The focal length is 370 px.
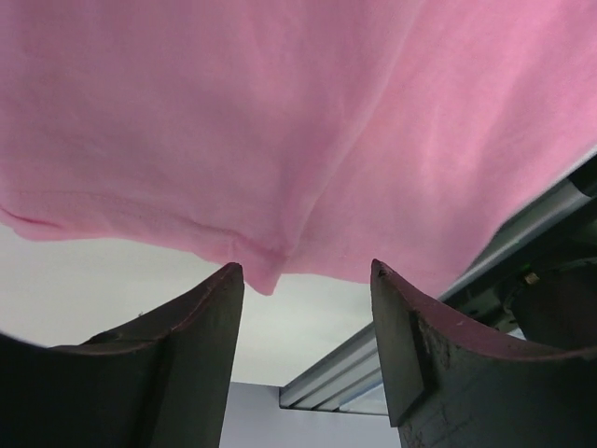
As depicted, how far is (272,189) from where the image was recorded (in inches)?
6.46

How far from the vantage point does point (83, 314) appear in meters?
0.23

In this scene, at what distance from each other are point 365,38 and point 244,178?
73 millimetres

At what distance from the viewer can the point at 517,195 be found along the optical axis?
0.595 feet

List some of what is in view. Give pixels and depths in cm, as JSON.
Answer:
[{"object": "pink cloth", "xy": [266, 275], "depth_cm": 20.6}]

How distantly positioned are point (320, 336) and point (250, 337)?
54 millimetres

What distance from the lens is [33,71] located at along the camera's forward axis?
117 mm

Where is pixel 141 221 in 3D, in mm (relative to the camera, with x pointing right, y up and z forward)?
(-77, 1, 173)

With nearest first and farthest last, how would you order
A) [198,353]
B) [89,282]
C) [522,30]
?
[198,353] → [522,30] → [89,282]

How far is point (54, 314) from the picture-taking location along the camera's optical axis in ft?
0.76

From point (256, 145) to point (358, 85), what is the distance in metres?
0.05

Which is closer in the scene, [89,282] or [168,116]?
[168,116]

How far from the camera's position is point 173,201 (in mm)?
165

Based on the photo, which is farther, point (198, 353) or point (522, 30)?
point (522, 30)

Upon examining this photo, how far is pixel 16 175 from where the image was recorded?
0.15 metres

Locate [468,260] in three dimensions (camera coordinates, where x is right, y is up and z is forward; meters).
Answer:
(0.099, -0.022, 0.216)

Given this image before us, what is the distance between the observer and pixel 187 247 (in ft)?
0.62
